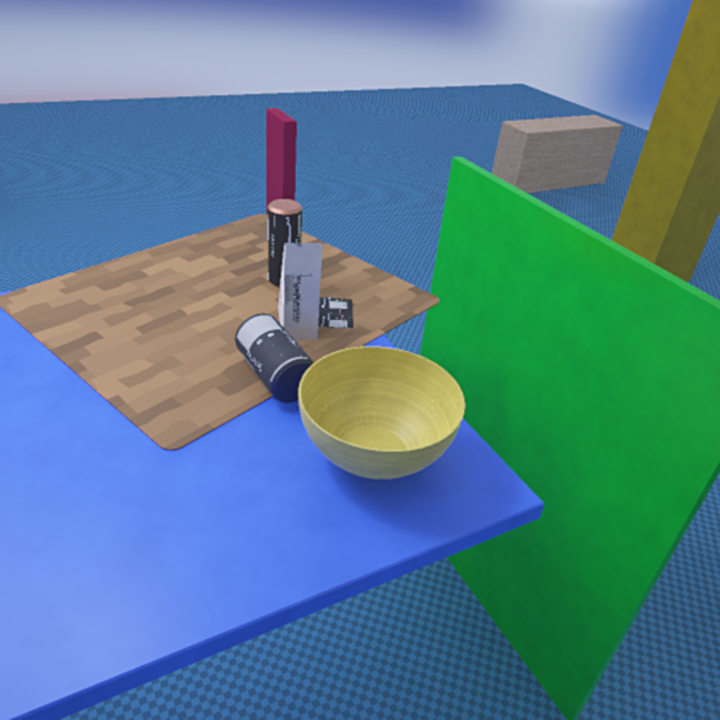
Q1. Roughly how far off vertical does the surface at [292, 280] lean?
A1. 0°.

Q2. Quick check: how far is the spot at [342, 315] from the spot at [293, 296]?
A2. 12.8 cm.

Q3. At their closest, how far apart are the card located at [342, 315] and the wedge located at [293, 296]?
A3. 0.6 cm.

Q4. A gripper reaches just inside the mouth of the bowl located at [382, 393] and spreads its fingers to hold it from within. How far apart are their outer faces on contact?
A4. 17.7 cm.

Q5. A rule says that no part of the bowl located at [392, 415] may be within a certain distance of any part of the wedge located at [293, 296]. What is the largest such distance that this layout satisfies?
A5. 15.0 cm.

